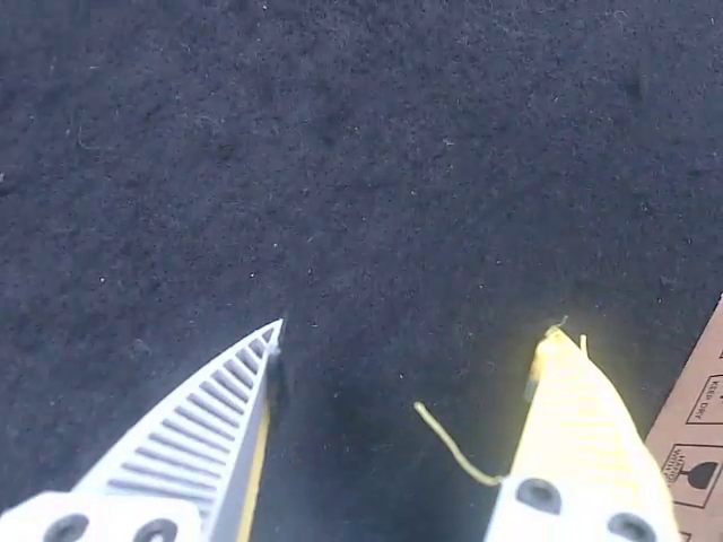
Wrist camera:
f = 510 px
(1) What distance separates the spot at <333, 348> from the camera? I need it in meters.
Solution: The depth is 0.179 meters.
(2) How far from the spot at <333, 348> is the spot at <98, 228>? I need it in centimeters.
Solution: I get 8.9 centimeters.
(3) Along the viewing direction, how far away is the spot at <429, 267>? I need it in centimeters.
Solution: Roughly 19.5 centimeters from the viewpoint.
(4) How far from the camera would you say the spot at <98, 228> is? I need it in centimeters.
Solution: 17.5 centimeters from the camera.
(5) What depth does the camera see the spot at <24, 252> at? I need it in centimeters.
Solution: Maybe 16.8 centimeters.
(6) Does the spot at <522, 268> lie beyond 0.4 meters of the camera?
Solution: No
